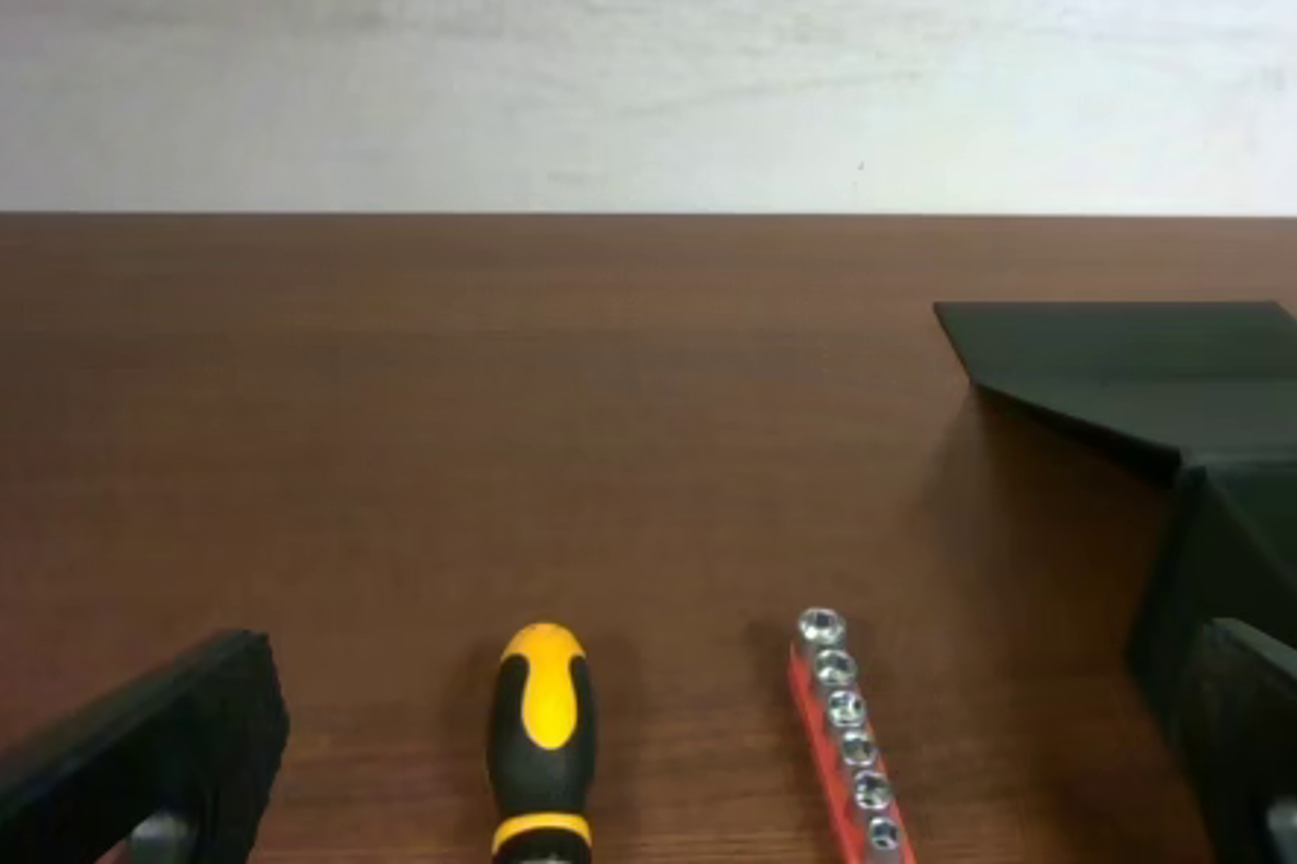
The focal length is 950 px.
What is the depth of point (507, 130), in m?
0.582
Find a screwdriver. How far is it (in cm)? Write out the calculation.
Pixel: (543, 721)
Edges: (487, 743), (595, 743)
Apparent span = 595 − 487 = 108 px
Actual span ≈ 2.8 cm
Depth = focal length × actual span / apparent span = 950 × 2.8 / 108 = 24.6 cm
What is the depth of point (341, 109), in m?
0.565
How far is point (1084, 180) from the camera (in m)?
0.637
